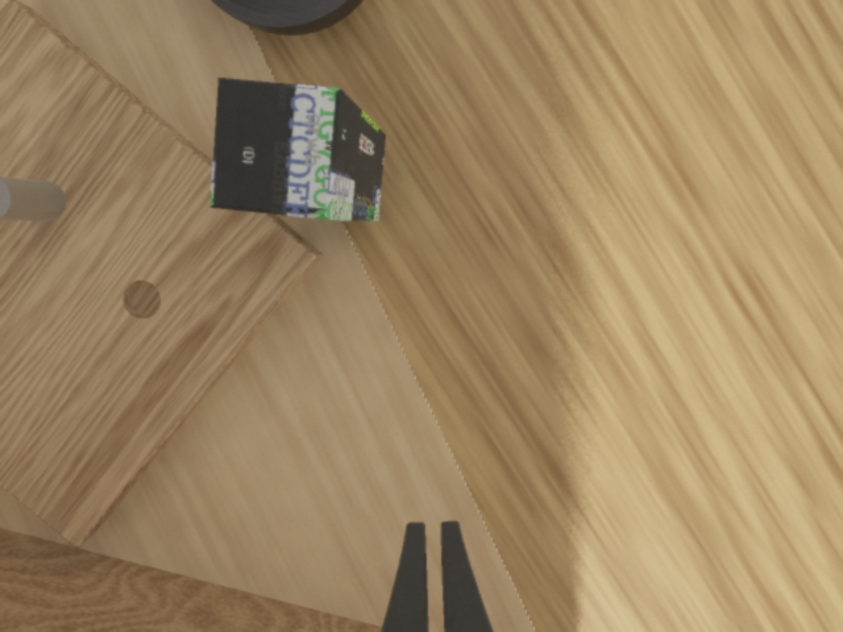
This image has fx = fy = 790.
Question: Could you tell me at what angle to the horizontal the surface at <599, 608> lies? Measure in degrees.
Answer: 0°

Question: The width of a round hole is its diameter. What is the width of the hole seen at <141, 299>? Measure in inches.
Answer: 0.4 inches

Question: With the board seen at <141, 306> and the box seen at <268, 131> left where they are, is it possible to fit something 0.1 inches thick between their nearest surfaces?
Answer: yes

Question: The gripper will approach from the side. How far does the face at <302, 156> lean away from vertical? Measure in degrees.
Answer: 90°

